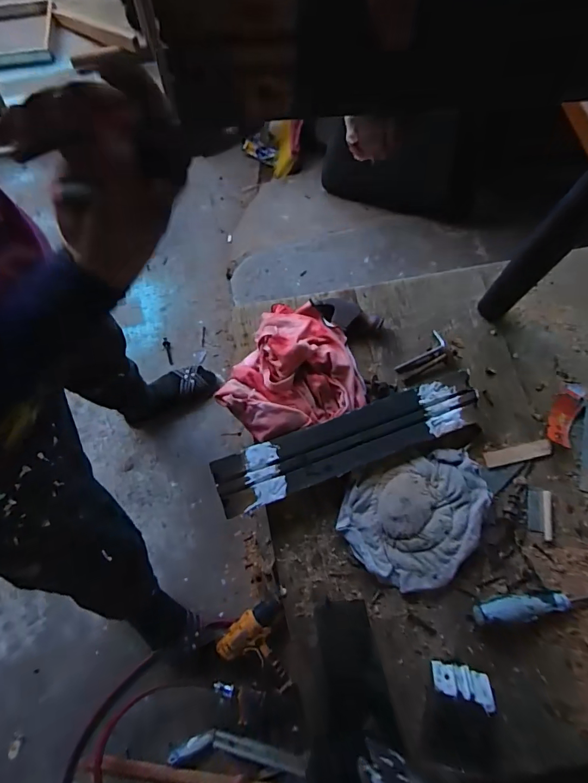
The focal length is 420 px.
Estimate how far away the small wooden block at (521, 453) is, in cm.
54.5
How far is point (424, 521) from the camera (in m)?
0.501
